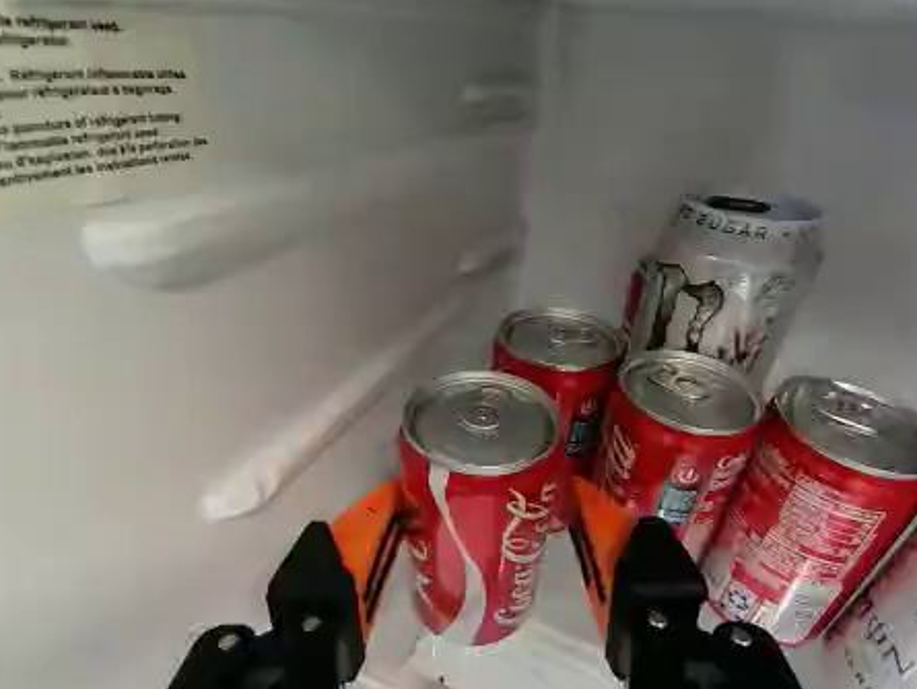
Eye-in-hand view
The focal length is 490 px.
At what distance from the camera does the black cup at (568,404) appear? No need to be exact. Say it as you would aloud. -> Black cup not visible.
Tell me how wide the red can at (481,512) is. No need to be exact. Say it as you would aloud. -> Five centimetres.
